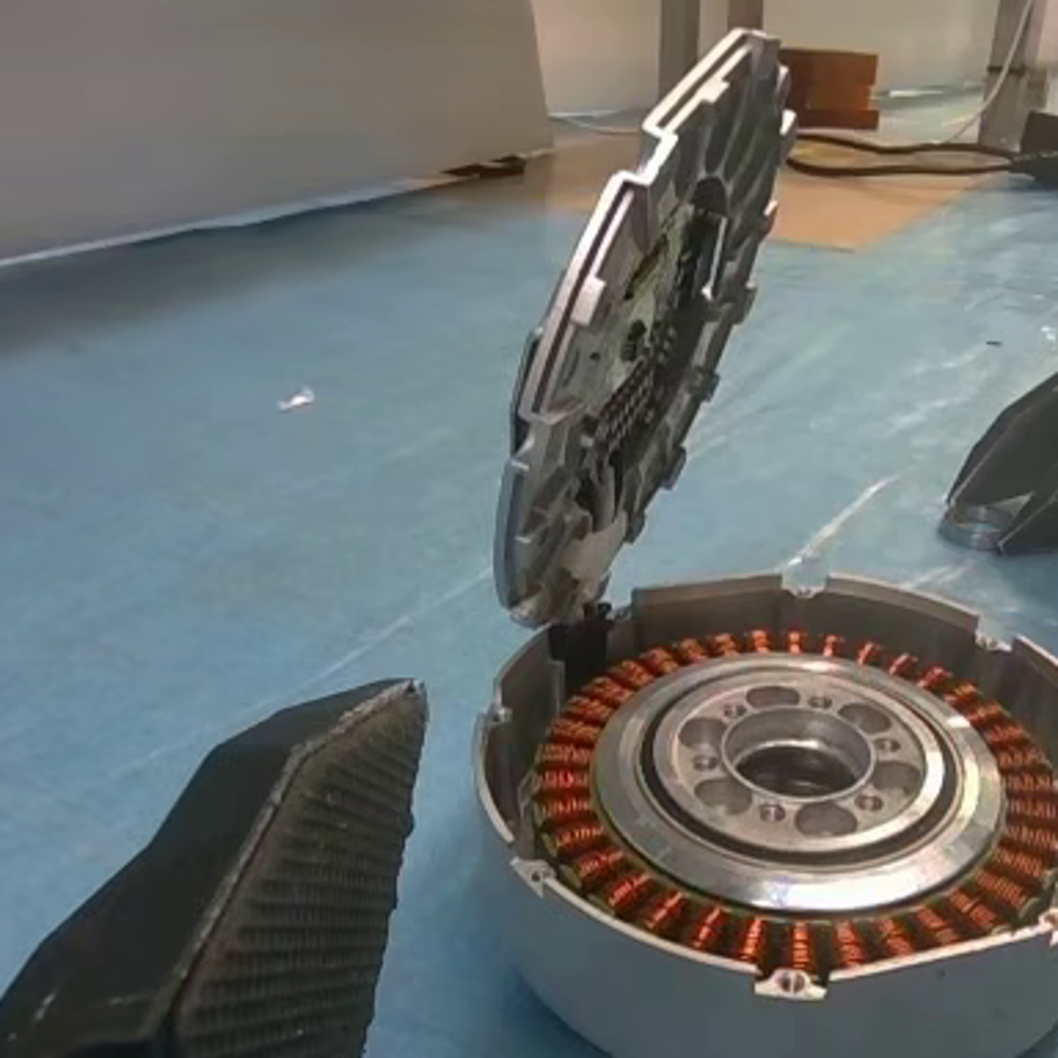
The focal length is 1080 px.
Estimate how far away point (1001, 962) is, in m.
0.124
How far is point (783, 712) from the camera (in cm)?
16.6
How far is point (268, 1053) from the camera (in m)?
0.069
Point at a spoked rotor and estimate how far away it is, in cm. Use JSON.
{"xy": [637, 367], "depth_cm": 16.4}
